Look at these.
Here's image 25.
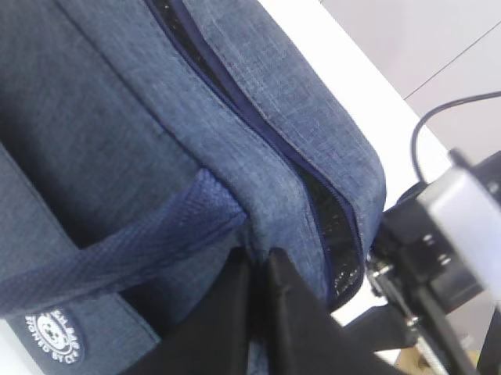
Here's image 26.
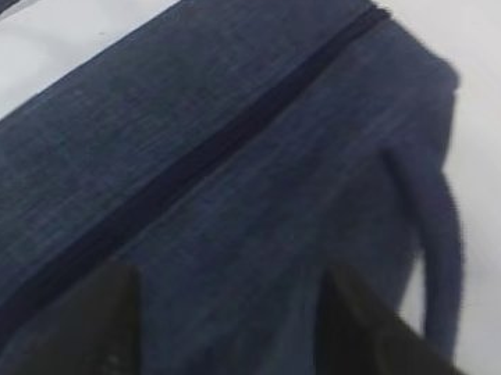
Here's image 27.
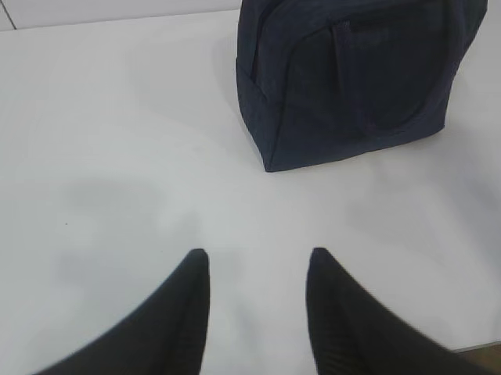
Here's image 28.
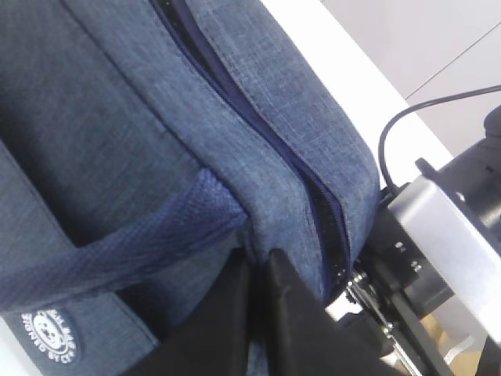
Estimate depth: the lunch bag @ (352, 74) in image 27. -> The lunch bag @ (352, 74) in image 27 appears at a camera distance of 13.7 inches.
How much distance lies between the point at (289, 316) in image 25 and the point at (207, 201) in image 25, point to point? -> In the real scene, the point at (289, 316) in image 25 and the point at (207, 201) in image 25 are separated by 1.5 inches, point to point.
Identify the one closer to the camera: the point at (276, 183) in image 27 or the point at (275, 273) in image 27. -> Of the point at (275, 273) in image 27 and the point at (276, 183) in image 27, the one nearer the lens is the point at (275, 273) in image 27.
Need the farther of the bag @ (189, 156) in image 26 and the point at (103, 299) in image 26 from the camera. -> In terms of distance to the camera, between the bag @ (189, 156) in image 26 and the point at (103, 299) in image 26 the larger belongs to the bag @ (189, 156) in image 26.
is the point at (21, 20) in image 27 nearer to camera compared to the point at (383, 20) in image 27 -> no
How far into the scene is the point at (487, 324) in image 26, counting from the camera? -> The distance between the camera and the point at (487, 324) in image 26 comes out to 15.8 inches.
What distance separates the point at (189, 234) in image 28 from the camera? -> The camera sees the point at (189, 234) in image 28 at a depth of 3.8 inches.
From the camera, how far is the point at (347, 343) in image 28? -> Looking through the camera, the point at (347, 343) in image 28 is about 2.8 inches away.
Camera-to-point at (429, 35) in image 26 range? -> The distance between the lens and the point at (429, 35) in image 26 is 20.3 inches.
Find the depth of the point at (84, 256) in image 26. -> The camera is separated from the point at (84, 256) in image 26 by 7.2 inches.
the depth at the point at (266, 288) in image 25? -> The point at (266, 288) in image 25 is at a depth of 3.8 inches.
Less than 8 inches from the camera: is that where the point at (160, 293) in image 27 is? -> yes
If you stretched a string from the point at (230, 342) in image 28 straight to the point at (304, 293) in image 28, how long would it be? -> The actual distance between the point at (230, 342) in image 28 and the point at (304, 293) in image 28 is close to 1.0 inches.
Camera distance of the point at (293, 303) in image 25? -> The distance from the camera to the point at (293, 303) in image 25 is 3.3 inches.
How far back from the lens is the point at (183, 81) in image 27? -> The estimated depth of the point at (183, 81) in image 27 from the camera is 21.5 inches.
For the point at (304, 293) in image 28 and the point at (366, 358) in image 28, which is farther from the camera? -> Comparing how far the point at (304, 293) in image 28 and the point at (366, 358) in image 28 are from the camera, the farther is the point at (304, 293) in image 28.
